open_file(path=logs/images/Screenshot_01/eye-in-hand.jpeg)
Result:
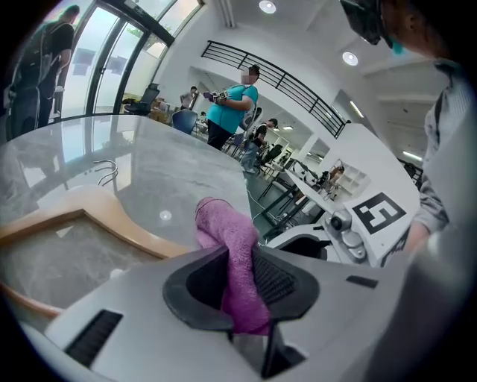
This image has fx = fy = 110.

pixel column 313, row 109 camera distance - 335 centimetres.
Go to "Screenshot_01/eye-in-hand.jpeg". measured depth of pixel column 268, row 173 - 432 centimetres.
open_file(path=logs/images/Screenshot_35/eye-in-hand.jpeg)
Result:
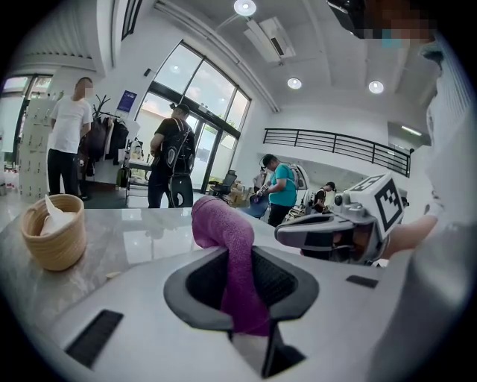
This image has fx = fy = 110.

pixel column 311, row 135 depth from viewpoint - 392 centimetres.
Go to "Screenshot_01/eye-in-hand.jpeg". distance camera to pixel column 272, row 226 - 170 centimetres.
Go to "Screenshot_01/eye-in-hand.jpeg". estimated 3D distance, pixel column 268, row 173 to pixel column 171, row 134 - 419 centimetres.
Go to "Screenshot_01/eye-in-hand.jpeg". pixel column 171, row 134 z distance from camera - 42 centimetres.
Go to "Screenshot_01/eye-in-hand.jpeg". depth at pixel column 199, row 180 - 26 centimetres.
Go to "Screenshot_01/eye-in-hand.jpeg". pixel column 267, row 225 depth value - 166 centimetres.
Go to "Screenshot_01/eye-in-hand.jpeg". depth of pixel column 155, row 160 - 22 centimetres.
